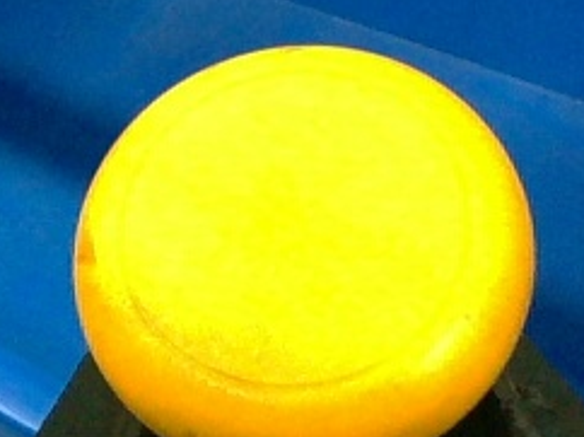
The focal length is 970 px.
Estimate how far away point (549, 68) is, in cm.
47.0
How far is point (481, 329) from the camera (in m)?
0.068
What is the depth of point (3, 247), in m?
0.442
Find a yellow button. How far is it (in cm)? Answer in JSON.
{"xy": [307, 247], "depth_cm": 7.1}
